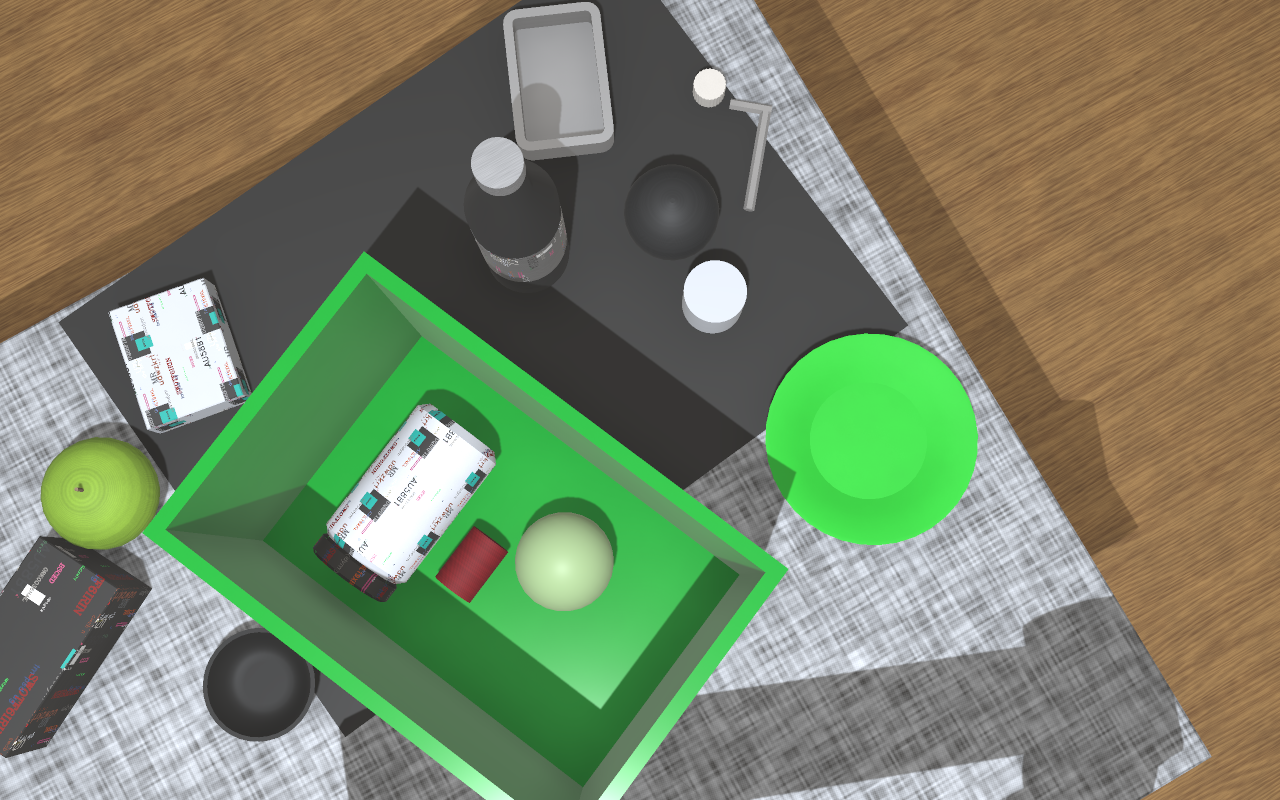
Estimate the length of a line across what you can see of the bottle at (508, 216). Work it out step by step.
Physical span ≈ 5.7 cm
Edge pixels: (473, 233), (557, 195)
Apparent span = sqrt((557 - 473)^2 + (233 - 195)^2) = 92 px
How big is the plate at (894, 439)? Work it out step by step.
Physical span ≈ 14.7 cm
Edge pixels: (766, 439), (977, 439)
Apparent span = 977 - 766 = 211 px
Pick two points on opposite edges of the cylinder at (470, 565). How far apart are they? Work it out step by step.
Physical span ≈ 4.4 cm
Edge pixels: (452, 590), (491, 538)
Apparent span = sqrt((491 - 452)^2 + (590 - 538)^2) = 65 px
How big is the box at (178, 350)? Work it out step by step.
Physical span ≈ 9.3 cm
Edge pixels: (159, 293), (201, 418)
Apparent span = sqrt((201 - 159)^2 + (418 - 293)^2) = 132 px
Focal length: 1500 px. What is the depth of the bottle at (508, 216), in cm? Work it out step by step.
Distance from the camera = focal length * physical span / apparent span = 1500 * 5.7 / 92 = 92.9 cm
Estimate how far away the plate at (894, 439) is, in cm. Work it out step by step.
Distance from the camera = focal length * physical span / apparent span = 1500 * 14.7 / 211 = 104.5 cm
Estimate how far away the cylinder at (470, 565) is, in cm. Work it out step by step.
Distance from the camera = focal length * physical span / apparent span = 1500 * 4.4 / 65 = 101.5 cm
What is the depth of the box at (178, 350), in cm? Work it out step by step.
Distance from the camera = focal length * physical span / apparent span = 1500 * 9.3 / 132 = 105.7 cm
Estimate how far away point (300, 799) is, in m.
1.032
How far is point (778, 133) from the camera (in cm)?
109.0
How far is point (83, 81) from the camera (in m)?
1.967
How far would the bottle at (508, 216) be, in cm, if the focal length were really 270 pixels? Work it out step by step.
Distance from the camera = focal length * physical span / apparent span = 270 * 5.7 / 92 = 16.7 cm
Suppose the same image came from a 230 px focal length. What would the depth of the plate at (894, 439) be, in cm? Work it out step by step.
Distance from the camera = focal length * physical span / apparent span = 230 * 14.7 / 211 = 16.0 cm
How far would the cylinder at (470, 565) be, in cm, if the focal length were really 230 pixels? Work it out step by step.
Distance from the camera = focal length * physical span / apparent span = 230 * 4.4 / 65 = 15.6 cm
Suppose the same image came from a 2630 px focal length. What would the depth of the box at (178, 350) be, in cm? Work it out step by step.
Distance from the camera = focal length * physical span / apparent span = 2630 * 9.3 / 132 = 185.3 cm
